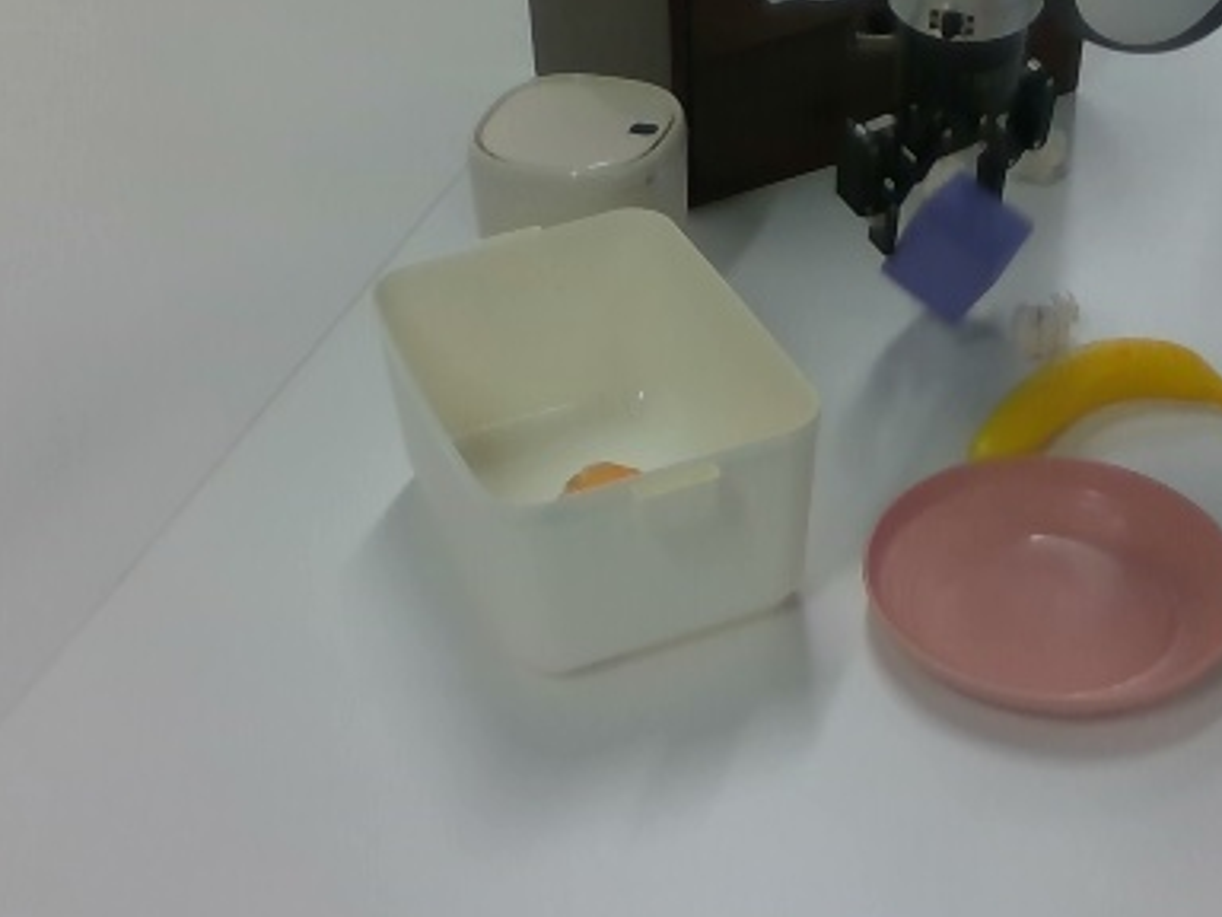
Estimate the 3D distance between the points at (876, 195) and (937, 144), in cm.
4.7
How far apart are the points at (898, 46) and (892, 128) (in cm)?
5.1
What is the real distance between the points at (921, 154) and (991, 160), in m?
0.078
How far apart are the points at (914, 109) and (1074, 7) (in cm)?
19.0
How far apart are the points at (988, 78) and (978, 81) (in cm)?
0.6
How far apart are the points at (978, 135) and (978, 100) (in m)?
0.064
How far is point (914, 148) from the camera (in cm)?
115.4
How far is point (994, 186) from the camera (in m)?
1.217
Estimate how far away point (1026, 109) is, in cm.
118.9
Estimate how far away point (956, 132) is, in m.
1.147
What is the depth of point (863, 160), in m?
1.137
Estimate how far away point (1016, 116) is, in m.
1.207
